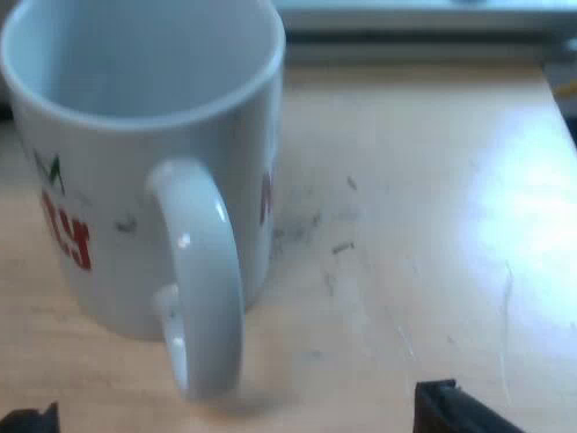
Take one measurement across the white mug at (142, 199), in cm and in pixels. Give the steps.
True size ≈ 7.4 cm
Opposite edges: (41, 199), (271, 199)
Size in pixels = 271 - 41 = 230 px
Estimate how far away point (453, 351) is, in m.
0.254
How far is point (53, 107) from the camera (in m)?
0.187
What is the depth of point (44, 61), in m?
0.224
